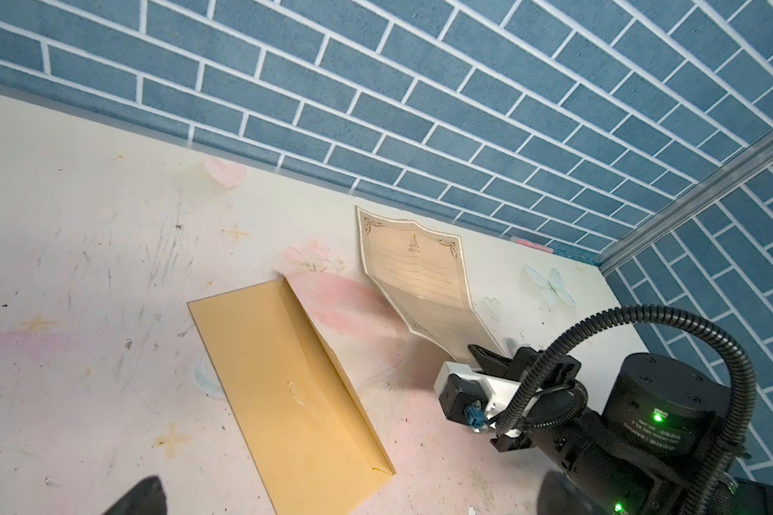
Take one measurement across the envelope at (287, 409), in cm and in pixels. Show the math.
Real span ≈ 11.4 cm
Opposite edges: (241, 430), (350, 383)
Span in pixels = sqrt((350 - 241)^2 + (430 - 383)^2) = 119 px
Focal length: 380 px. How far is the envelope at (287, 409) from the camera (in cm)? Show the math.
Depth = focal length * real span / span in pixels = 380 * 11.4 / 119 = 36.4 cm
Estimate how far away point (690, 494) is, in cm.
25.3
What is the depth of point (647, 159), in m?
0.65
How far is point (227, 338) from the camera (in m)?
0.36
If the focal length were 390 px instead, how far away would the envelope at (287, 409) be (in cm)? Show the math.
Depth = focal length * real span / span in pixels = 390 * 11.4 / 119 = 37.4 cm
